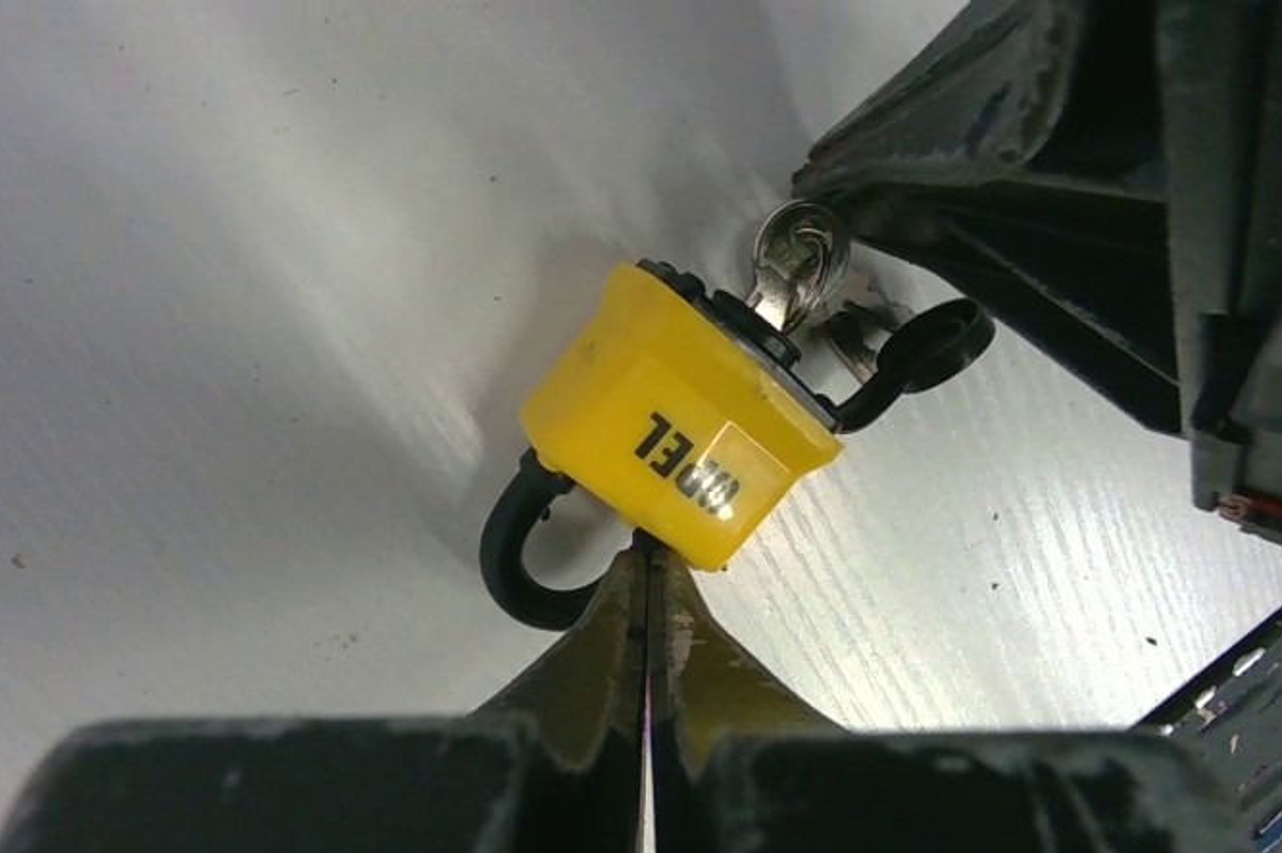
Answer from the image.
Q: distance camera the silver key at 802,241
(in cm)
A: I'd say 15 centimetres.
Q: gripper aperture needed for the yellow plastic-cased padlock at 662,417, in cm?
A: Around 4 centimetres, I'd say.
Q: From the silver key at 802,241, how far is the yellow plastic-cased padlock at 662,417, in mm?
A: About 43 millimetres apart.
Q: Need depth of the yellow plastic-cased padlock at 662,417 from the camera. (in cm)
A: It's about 13 centimetres away.
